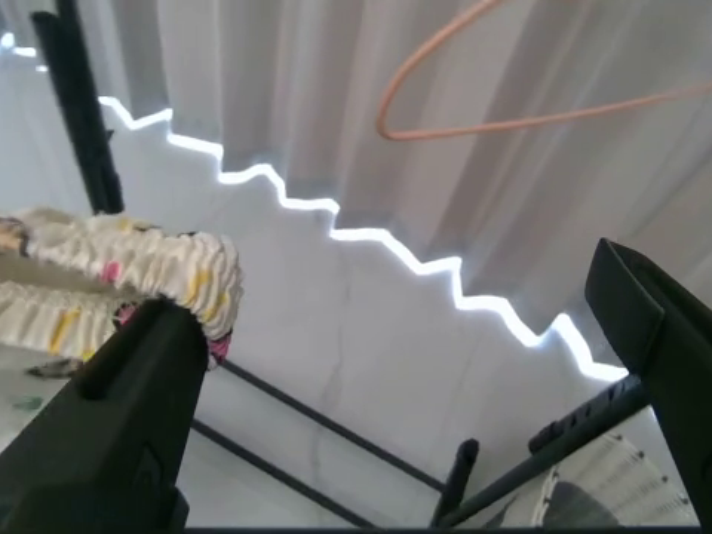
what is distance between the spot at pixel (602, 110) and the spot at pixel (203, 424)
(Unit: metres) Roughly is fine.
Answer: 0.97 metres
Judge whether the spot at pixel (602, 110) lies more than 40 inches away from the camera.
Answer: No
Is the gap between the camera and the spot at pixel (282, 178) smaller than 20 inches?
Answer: No
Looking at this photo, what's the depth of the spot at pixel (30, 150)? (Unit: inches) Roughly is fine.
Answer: 52 inches
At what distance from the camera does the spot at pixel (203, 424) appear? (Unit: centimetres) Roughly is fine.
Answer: 102 centimetres
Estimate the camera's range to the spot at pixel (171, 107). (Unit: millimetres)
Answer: 1264 millimetres
